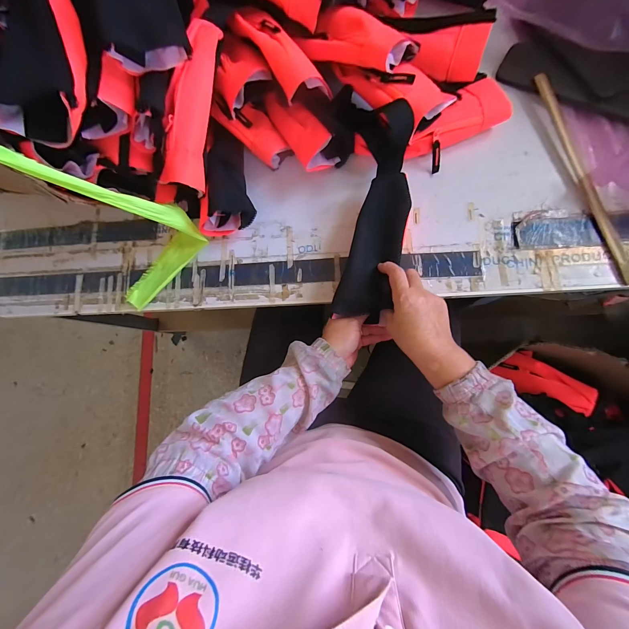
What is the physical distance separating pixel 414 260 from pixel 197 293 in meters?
0.364

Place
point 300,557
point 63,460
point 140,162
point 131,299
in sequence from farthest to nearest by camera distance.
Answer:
point 63,460 → point 131,299 → point 140,162 → point 300,557

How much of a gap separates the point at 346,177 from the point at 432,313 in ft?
0.898

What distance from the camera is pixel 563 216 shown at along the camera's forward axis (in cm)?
42.9

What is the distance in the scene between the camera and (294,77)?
0.395 m

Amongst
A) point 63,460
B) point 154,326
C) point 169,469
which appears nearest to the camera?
point 169,469

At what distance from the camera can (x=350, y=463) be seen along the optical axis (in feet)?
1.160

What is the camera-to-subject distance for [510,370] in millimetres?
717

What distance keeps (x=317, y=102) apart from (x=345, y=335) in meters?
0.367

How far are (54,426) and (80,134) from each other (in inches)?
57.57

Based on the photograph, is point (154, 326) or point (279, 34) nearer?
point (279, 34)

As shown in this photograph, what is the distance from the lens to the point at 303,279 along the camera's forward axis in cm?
47.7

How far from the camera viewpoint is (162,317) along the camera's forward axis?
1110 millimetres

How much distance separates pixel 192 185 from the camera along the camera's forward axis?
0.423m

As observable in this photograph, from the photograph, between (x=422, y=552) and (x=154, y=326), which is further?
(x=154, y=326)

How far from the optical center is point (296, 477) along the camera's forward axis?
271 millimetres

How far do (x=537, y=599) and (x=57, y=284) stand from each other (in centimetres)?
75.8

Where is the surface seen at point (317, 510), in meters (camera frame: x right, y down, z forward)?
(0.003, 0.167, 0.246)

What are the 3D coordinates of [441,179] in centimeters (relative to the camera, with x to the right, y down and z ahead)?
(20.1, -21.4, 45.8)

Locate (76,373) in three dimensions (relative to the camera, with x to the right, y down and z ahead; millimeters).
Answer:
(-1066, 264, 1293)

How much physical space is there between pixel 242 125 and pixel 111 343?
1.236 metres

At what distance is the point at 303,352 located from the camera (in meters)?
0.390
